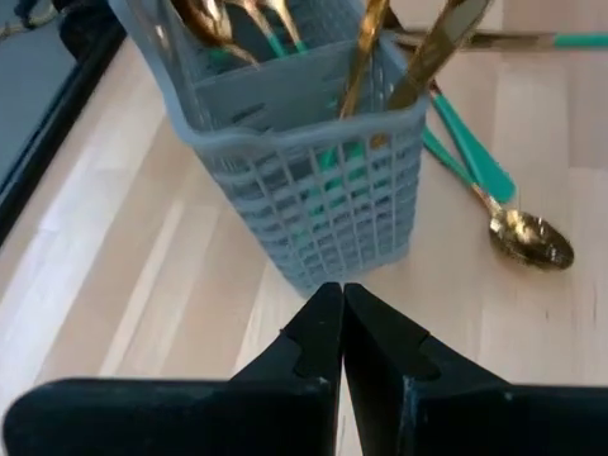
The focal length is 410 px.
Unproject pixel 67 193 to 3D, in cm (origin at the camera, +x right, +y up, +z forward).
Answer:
(-20.9, 3.1, 35.4)

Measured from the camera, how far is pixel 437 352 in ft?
0.222

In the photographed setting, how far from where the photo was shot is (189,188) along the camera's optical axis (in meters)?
0.331

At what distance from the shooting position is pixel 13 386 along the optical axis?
0.908 feet

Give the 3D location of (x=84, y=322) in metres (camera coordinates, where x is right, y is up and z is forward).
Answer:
(-0.160, -0.069, 0.291)

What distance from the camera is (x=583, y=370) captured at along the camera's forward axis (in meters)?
0.220

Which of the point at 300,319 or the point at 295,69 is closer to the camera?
the point at 300,319

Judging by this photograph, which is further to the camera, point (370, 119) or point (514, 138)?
point (514, 138)

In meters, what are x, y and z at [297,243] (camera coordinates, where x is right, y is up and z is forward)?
(-0.004, -0.008, 0.214)

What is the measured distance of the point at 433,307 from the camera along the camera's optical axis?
25.0cm

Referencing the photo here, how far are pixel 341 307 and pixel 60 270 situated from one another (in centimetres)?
30.6

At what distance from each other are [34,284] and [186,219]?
13.3cm

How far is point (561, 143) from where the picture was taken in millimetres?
284

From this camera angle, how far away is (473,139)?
0.971ft

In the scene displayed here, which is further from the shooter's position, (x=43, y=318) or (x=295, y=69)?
(x=43, y=318)

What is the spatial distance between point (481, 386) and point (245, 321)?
226mm

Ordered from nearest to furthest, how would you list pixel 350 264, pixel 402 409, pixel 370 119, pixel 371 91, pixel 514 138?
pixel 402 409 < pixel 370 119 < pixel 371 91 < pixel 350 264 < pixel 514 138

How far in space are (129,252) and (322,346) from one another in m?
0.280

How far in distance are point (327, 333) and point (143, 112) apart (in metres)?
0.371

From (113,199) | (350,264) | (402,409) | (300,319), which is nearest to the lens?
(402,409)

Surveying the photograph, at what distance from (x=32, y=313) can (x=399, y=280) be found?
0.896 feet

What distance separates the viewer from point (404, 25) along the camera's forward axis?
0.370 meters

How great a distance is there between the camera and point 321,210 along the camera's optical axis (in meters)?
0.199
